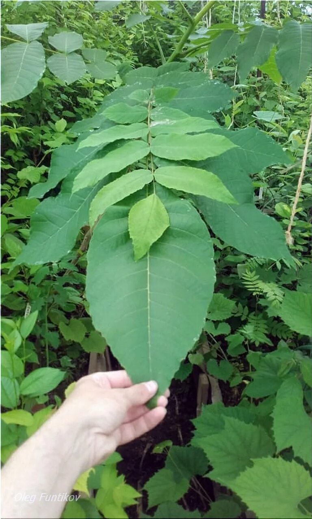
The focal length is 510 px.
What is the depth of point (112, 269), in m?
0.687
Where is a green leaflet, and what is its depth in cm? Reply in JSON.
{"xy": [150, 289], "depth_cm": 66.3}
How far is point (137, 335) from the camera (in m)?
0.634
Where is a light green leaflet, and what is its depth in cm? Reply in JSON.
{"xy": [190, 146], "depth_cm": 76.6}
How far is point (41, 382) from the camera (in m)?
0.788
